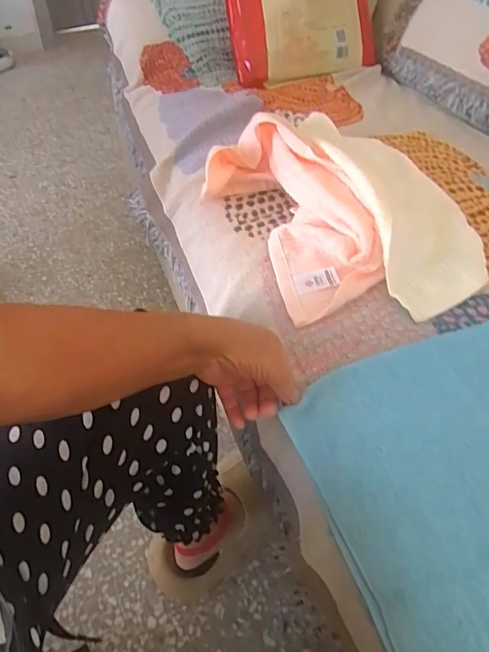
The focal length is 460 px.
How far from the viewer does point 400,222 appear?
22.17 inches

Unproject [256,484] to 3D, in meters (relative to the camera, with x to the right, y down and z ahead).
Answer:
(0.013, 0.243, 0.772)

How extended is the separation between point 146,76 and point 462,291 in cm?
75.1

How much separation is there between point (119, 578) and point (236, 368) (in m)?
0.515

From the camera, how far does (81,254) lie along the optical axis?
1.204 m

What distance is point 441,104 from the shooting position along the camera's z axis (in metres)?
0.916

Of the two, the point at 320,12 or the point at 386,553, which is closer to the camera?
the point at 386,553

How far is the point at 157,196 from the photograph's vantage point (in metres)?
0.740

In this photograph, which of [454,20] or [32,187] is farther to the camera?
[32,187]

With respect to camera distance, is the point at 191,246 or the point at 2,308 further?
the point at 191,246

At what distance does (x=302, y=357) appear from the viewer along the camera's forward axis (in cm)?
50.6

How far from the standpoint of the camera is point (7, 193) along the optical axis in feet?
4.506

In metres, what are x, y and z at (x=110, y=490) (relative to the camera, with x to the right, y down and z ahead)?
(-0.131, 0.156, 0.451)

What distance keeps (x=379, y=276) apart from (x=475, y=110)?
1.774ft

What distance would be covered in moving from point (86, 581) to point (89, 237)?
0.849 metres

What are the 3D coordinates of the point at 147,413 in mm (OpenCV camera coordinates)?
(-95, 81, 444)

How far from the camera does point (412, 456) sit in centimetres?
43.2

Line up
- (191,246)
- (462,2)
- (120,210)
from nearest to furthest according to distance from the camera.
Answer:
(191,246) → (462,2) → (120,210)

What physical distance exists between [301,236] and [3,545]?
44.7 centimetres

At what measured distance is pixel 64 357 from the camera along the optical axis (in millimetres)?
350

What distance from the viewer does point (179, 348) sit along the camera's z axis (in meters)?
0.398

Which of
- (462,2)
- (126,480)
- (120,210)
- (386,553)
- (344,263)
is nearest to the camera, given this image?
(386,553)

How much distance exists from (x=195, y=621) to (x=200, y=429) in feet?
1.310
